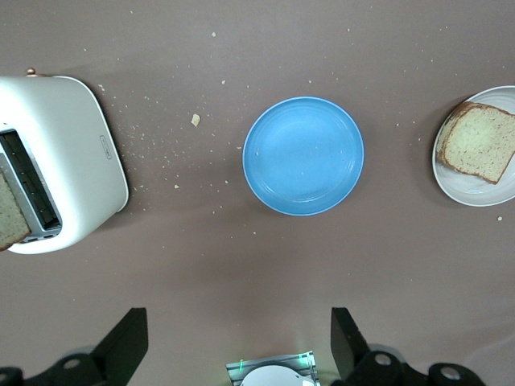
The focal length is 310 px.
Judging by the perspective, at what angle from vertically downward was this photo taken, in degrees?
19

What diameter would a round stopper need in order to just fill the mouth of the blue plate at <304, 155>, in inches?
7.4

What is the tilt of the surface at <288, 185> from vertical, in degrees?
88

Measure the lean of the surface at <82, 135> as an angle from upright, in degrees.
0

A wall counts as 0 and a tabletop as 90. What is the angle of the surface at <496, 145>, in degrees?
85

